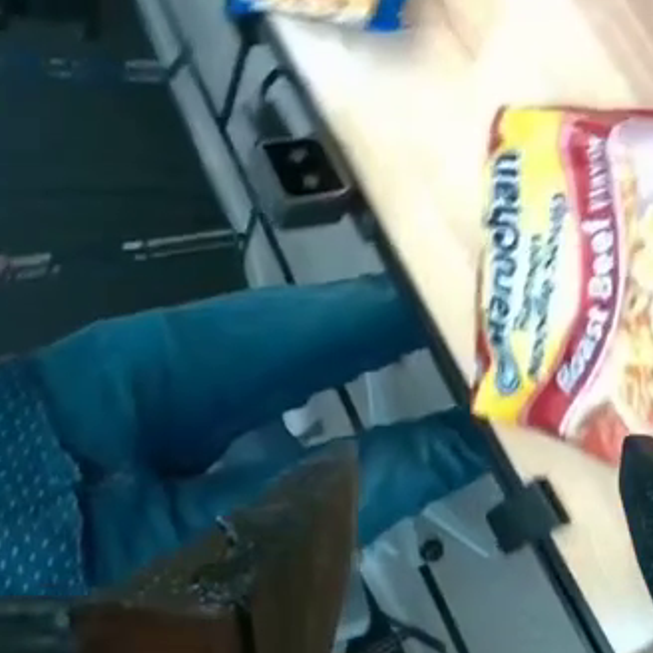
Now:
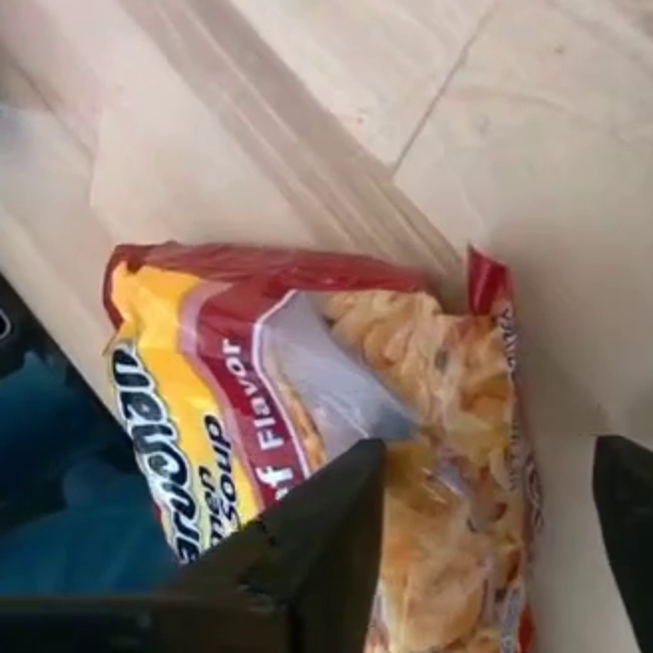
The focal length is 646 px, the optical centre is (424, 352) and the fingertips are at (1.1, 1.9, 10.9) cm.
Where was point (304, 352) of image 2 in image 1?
[646, 138]
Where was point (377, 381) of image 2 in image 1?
out of view
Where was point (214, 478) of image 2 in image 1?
[542, 241]
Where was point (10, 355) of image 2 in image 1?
[339, 209]
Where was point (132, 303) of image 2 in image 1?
[520, 126]
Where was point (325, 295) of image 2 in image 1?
out of view
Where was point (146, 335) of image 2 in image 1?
[529, 141]
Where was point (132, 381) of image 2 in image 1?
[507, 173]
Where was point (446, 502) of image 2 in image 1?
out of view
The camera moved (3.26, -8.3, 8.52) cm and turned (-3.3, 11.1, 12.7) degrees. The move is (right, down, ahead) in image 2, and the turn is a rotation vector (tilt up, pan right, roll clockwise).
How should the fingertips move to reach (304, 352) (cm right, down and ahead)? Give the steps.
Match in image 1: (646, 138)
Lens distortion: small
Without the rotation = (646, 138) rotated by (3.3, -11.1, -12.7) degrees = (463, 76)
Disparity in y = 76 - 352 = -276 px
Pixels from centre = 76 - 352 = -276 px
Depth = (focal length × move down - pixels from centre × move ahead) / disparity = (646 × (-8.3) - (-276) × 8.52) / (-276) = (-5361.8 - (-2351.52)) / (-276) = -3010.28 / (-276) = 10.9 cm
Right of the camera = (x - centre x) × depth / focal length = (304 - 424) × 10.9 / 646 = -2.0 cm
Down from the camera = (y - centre y) × depth / focal length = (352 - 352) × 10.9 / 646 = 0.0 cm
Offset = (right, down, depth) - fingertips = (-2.0, 0.0, 10.9) - (1.1, 1.9, 10.9) = (-3.1, -1.9, 0.0) cm
Between the fingers? maybe
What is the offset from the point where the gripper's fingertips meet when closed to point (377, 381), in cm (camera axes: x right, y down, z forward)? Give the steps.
Match in image 1: out of view, so can't triangulate
Estimated depth ≈ 10.3 cm
Right of the camera = (x - centre x) × depth / focal length = (377 - 424) × 10.3 / 646 = -0.7 cm
Down from the camera = (y - centre y) × depth / focal length = (381 - 352) × 10.3 / 646 = 0.5 cm
Offset = (right, down, depth) - fingertips = (-0.7, 0.5, 10.3) - (1.1, 1.9, 10.9) = (-1.8, -1.4, -0.6) cm
Between the fingers? maybe
